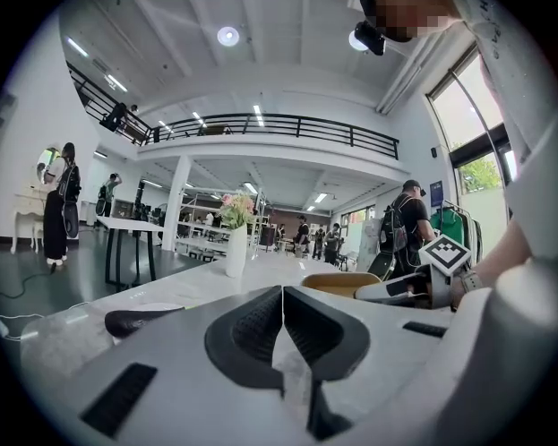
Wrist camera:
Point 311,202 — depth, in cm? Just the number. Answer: 507.0
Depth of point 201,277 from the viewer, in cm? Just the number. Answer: 39.9
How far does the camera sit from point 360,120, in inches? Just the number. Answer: 107.0
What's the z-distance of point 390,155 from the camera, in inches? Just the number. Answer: 99.8
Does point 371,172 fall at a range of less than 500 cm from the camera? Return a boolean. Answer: True
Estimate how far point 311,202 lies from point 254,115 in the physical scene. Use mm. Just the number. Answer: 3487
